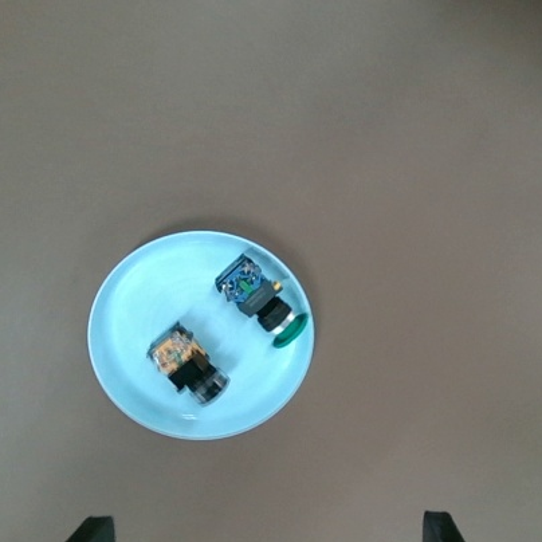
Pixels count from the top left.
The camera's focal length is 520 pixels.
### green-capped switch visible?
Yes

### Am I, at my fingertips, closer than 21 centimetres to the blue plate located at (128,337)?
No

